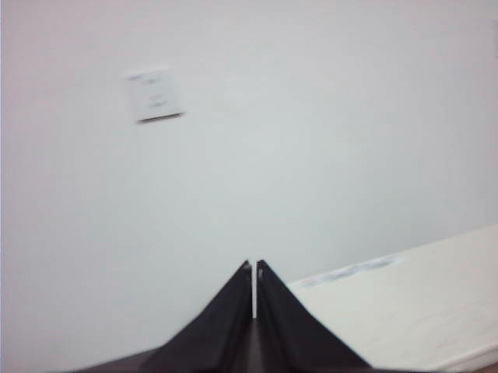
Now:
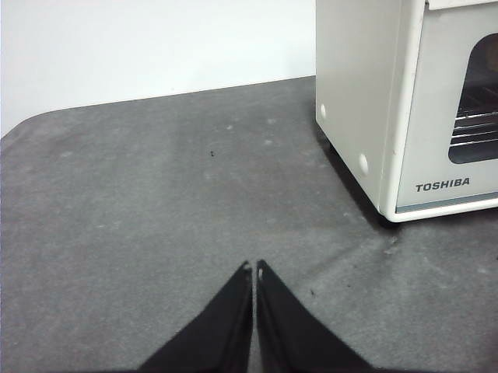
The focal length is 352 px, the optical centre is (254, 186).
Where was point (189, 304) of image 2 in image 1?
out of view
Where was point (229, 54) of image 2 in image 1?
hidden
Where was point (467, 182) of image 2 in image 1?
out of view
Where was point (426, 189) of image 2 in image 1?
out of view
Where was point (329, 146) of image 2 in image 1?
out of view
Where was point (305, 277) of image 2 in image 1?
out of view
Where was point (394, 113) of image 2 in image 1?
out of view
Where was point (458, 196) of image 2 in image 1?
out of view
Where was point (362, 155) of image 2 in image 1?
out of view
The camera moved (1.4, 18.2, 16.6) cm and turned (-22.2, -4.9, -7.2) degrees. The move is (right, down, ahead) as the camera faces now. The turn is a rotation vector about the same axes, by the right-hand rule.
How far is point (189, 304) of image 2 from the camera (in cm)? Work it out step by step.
Same point in image 1: out of view, so can't triangulate
Estimated depth ~ 26.3 cm
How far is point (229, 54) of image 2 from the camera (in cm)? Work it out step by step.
Same point in image 1: hidden, so can't triangulate
Estimated depth ~ 67.3 cm
